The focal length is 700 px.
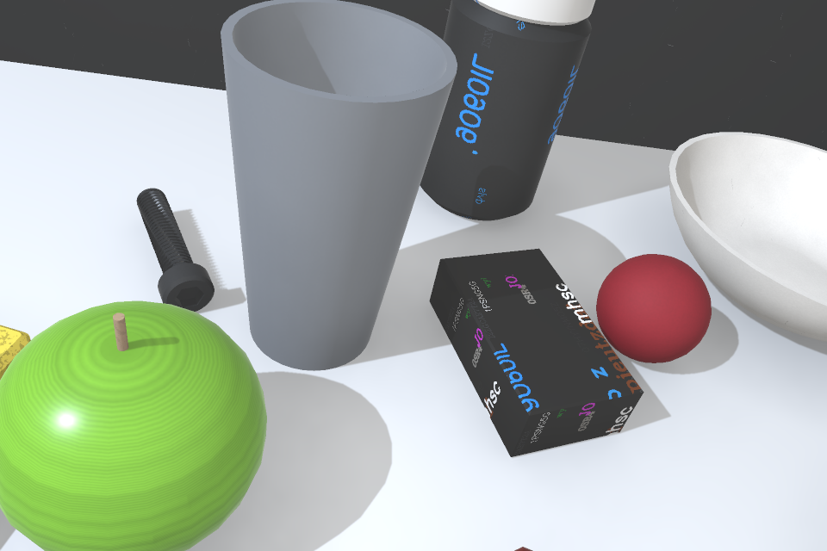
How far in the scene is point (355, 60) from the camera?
22.8 cm

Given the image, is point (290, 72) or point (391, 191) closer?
point (391, 191)

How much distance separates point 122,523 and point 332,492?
0.07 meters

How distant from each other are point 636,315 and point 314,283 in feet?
0.40

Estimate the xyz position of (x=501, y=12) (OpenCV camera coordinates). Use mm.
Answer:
(34, -102, 274)

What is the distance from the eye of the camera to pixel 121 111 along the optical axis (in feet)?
1.17

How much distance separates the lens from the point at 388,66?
0.23 meters

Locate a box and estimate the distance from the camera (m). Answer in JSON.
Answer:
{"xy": [531, 351], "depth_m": 0.243}

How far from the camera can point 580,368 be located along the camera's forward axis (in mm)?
241

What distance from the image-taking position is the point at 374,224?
0.678ft

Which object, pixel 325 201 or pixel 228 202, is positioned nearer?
pixel 325 201

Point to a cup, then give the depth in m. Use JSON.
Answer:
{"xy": [326, 164], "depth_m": 0.186}

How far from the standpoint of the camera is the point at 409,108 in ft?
0.59

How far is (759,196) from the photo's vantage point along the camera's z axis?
1.220 feet

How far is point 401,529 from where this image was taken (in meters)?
0.21

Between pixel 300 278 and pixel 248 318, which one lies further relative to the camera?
pixel 248 318

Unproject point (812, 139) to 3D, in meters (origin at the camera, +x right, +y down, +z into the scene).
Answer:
(0.339, -0.115, 0.598)

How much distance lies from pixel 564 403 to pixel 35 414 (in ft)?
0.49

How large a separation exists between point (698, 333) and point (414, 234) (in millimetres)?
128
